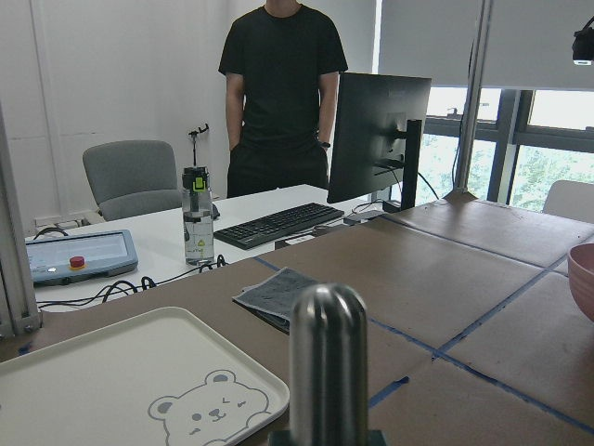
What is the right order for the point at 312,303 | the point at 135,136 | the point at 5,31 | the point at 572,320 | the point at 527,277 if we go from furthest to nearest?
the point at 135,136, the point at 5,31, the point at 527,277, the point at 572,320, the point at 312,303

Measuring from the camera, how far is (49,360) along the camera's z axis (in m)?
0.516

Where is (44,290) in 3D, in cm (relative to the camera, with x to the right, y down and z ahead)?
(-52.3, 13.4, 88.9)

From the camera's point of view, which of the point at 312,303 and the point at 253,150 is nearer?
the point at 312,303

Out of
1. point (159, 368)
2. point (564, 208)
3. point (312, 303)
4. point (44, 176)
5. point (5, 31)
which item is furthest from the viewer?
point (44, 176)

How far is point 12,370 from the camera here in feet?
1.620

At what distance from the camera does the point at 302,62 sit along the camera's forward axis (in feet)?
5.944

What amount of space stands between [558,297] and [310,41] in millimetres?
1457

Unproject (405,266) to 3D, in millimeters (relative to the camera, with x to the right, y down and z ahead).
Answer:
(202, 76, 809)

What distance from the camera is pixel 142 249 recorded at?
1122 millimetres

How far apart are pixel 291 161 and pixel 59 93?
1333 millimetres

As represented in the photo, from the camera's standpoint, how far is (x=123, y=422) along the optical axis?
425mm

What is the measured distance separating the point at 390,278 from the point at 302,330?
2.224ft

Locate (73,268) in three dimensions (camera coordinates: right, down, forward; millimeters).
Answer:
(-485, 94, 936)

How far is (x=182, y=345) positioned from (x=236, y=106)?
1.508m

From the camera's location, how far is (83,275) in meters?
0.927

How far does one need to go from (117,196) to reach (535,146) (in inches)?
88.97

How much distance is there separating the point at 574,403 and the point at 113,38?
8.518 feet

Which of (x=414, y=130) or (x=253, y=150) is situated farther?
(x=253, y=150)

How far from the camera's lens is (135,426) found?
0.420 meters

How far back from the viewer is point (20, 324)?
556 mm

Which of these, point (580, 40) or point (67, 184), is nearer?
point (580, 40)

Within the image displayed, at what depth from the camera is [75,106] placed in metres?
2.320
